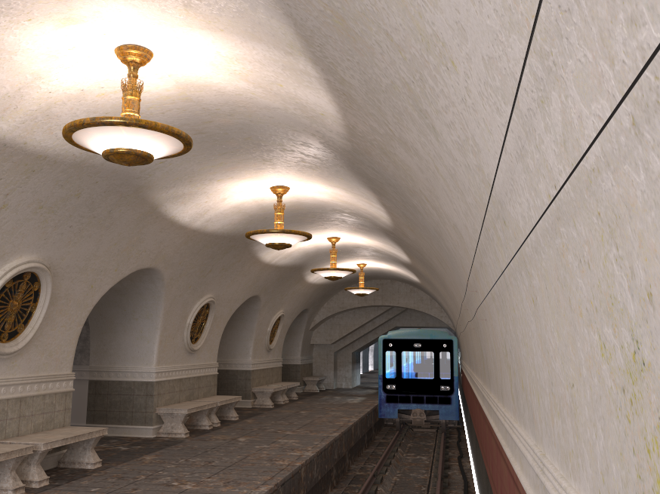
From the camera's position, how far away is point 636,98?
88cm

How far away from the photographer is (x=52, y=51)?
5.29m

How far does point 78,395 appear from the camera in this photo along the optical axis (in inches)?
480

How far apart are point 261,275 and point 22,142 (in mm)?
9626

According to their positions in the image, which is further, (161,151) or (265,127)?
(265,127)

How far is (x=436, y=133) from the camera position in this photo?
3188 millimetres

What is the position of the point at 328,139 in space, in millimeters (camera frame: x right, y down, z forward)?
(-20, -1091, 6804)

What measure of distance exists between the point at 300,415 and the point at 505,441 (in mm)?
11716

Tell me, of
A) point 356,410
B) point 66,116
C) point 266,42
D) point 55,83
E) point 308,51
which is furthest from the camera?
point 356,410

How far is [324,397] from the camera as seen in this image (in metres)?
21.3

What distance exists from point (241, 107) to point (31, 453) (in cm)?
450

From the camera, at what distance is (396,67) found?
3061mm

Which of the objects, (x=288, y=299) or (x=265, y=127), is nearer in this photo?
(x=265, y=127)

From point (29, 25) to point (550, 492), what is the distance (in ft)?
15.2

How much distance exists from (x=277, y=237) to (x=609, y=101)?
8835mm

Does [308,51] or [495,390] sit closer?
[308,51]

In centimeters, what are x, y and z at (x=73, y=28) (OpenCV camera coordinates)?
(-193, -165, 501)

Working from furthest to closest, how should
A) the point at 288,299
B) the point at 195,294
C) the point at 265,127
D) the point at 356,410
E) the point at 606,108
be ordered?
1. the point at 288,299
2. the point at 356,410
3. the point at 195,294
4. the point at 265,127
5. the point at 606,108

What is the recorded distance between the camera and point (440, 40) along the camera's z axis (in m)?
2.09

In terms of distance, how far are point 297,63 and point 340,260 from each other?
544 inches

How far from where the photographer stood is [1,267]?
7.46 meters

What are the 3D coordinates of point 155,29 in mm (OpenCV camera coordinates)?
(-1323, -1645, 5036)

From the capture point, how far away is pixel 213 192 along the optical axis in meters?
9.80
